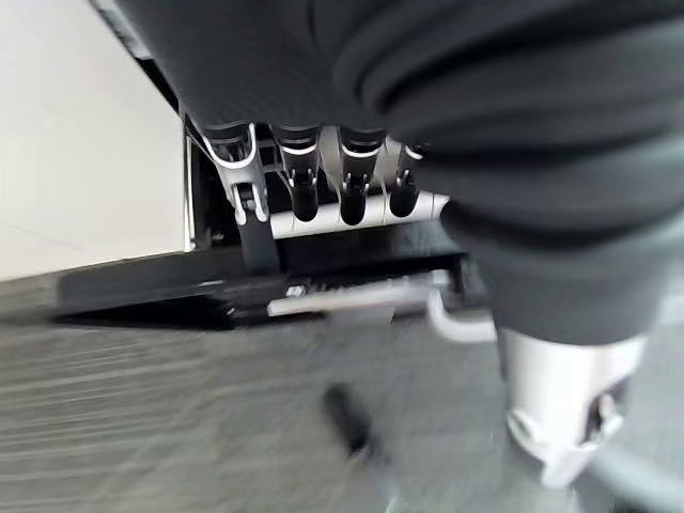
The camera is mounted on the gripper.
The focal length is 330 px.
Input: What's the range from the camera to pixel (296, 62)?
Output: 61 millimeters or so.
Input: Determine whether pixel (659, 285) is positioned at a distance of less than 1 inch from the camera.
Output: No.
